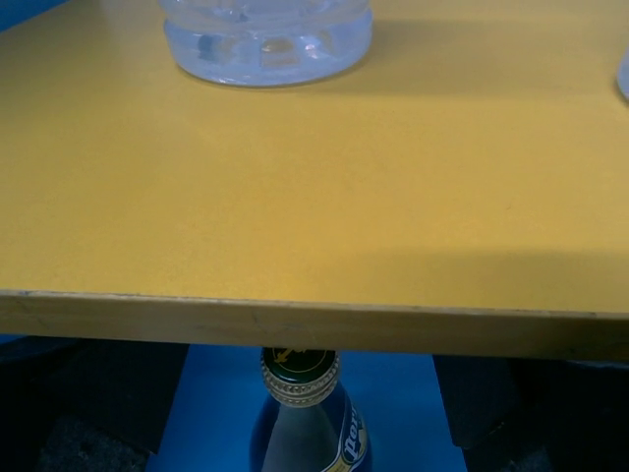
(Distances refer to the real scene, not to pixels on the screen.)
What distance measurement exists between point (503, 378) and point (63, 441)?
8.9 centimetres

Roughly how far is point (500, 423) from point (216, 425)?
0.25 metres

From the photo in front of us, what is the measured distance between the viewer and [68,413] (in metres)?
0.08

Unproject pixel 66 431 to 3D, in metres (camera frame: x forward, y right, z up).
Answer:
(0.075, -0.051, -0.039)

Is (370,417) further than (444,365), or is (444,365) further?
(370,417)

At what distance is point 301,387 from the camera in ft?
0.38

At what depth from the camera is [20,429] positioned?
0.07 m

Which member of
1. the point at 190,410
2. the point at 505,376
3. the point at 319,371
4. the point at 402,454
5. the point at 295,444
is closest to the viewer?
the point at 505,376

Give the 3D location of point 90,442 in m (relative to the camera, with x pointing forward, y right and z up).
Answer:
(0.083, -0.050, -0.045)

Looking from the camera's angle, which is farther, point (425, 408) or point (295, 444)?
point (425, 408)

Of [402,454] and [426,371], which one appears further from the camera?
[426,371]

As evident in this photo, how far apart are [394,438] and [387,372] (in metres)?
0.05

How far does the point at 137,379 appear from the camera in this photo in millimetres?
102

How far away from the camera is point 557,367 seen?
0.202 feet

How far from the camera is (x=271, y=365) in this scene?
117 mm

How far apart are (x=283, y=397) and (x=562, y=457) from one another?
77 mm

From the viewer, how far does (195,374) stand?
1.009 ft

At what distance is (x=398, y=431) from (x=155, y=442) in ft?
0.69

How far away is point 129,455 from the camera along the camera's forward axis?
98 mm

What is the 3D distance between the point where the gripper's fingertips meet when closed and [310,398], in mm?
44

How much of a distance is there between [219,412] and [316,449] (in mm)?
167

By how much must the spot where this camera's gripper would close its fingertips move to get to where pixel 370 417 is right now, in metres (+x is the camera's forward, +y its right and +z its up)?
(0.134, 0.040, -0.117)

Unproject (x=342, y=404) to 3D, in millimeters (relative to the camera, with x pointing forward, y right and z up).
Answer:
(152, 8, -67)

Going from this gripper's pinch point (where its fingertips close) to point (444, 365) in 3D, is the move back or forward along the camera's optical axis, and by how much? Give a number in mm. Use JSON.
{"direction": "back", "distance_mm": 29}

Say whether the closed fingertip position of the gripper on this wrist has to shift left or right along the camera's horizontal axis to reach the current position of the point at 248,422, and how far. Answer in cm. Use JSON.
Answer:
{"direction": "left", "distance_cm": 4.9}

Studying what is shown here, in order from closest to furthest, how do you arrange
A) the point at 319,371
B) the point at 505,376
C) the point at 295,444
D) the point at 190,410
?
1. the point at 505,376
2. the point at 319,371
3. the point at 295,444
4. the point at 190,410

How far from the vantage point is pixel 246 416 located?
11.21 inches
